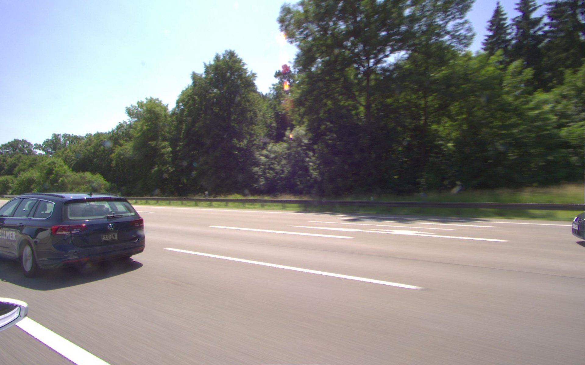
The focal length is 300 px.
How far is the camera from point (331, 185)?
31629mm

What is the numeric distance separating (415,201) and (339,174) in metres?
10.5

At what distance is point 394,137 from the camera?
2736 centimetres

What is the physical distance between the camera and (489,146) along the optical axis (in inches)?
1109

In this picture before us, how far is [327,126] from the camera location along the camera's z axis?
32.7 metres

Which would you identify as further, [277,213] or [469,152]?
[469,152]

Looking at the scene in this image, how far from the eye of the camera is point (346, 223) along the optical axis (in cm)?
1330

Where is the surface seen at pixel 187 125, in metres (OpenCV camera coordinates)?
(-16.31, -9.39, 46.39)

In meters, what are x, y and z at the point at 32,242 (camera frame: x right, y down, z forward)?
(-4.37, 0.88, 5.01)

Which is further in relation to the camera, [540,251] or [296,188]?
[296,188]

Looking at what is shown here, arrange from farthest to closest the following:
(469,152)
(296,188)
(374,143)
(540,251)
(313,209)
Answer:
(296,188) → (374,143) → (469,152) → (313,209) → (540,251)

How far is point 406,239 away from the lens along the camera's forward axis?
29.8 feet

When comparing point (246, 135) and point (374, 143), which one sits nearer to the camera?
point (374, 143)

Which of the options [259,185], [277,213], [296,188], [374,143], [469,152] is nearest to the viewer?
[277,213]

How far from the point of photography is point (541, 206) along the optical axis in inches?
576

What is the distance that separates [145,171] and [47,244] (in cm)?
4867

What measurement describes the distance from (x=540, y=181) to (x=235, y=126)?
137 ft

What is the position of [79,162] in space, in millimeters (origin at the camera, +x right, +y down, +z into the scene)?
(-47517, -5548, 66588)

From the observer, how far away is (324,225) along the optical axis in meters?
12.4

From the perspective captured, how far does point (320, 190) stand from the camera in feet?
107

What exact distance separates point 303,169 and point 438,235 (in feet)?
81.5

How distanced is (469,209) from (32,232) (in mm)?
20481

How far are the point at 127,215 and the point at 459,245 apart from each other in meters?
7.93
